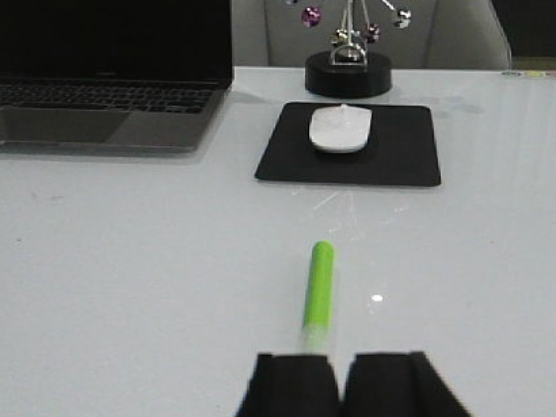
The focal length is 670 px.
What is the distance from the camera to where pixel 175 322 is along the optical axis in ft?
1.348

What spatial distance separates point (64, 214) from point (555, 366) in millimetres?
375

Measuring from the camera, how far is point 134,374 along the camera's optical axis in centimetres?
37.2

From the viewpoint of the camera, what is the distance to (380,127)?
2.251 feet

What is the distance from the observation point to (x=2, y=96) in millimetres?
763

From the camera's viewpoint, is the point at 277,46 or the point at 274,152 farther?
the point at 277,46

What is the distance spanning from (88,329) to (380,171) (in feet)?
0.965

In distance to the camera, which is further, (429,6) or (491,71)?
(429,6)

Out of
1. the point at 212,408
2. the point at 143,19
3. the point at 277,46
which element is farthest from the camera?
the point at 277,46

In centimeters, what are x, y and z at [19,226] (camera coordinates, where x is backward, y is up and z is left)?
(-52.3, -1.4, 19.3)

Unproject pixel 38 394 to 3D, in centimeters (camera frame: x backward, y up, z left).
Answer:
(-36.1, -9.8, 12.5)

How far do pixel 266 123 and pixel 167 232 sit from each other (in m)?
0.235

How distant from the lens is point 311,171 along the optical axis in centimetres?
59.5

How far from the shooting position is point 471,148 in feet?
2.083

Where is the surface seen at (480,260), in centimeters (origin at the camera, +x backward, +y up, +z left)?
(-46.0, -3.7, -14.3)

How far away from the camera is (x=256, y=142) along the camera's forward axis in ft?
2.166

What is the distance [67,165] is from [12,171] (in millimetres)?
44

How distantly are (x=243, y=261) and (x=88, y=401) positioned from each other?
14.9cm

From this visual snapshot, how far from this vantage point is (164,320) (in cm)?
41.3

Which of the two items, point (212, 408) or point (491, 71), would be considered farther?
point (491, 71)

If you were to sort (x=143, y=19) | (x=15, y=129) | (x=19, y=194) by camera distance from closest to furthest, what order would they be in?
(x=19, y=194)
(x=15, y=129)
(x=143, y=19)

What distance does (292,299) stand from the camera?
0.427 m

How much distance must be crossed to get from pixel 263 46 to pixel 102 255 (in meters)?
0.624
